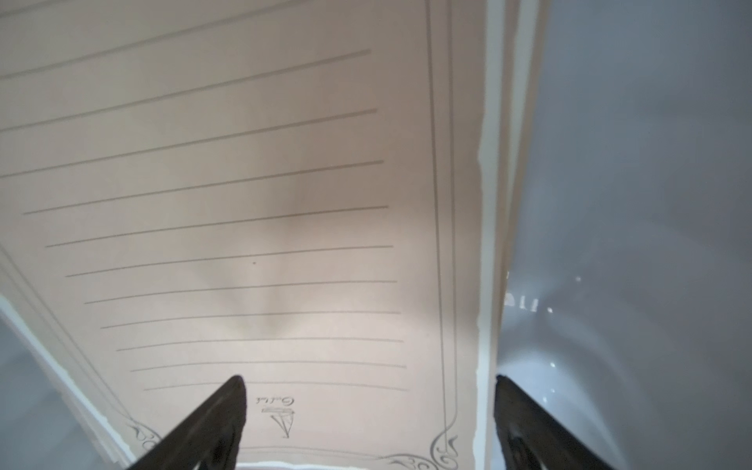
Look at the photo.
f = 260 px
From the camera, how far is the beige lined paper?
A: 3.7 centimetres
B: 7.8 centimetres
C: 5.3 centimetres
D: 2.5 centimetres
B: 7.8 centimetres
